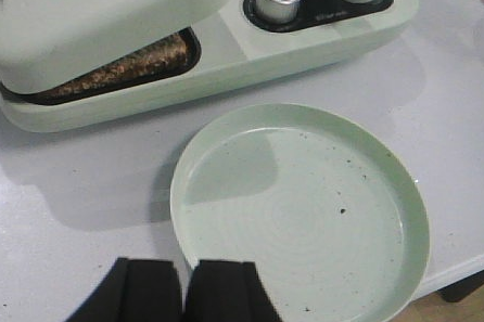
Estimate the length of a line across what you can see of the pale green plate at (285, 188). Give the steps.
Actual size ~ 18.1 cm
Edge pixels: (191, 141), (415, 289)
Apparent size = sqrt((415 - 191)**2 + (289 - 141)**2) = 268 px
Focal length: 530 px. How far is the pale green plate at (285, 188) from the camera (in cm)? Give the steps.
Depth = focal length * actual size / apparent size = 530 * 18.1 / 268 = 35.8 cm
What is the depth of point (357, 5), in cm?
42.4
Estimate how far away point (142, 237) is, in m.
0.367
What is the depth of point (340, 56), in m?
0.431
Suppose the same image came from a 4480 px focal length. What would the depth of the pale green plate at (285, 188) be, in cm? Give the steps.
Depth = focal length * actual size / apparent size = 4480 * 18.1 / 268 = 302.6 cm
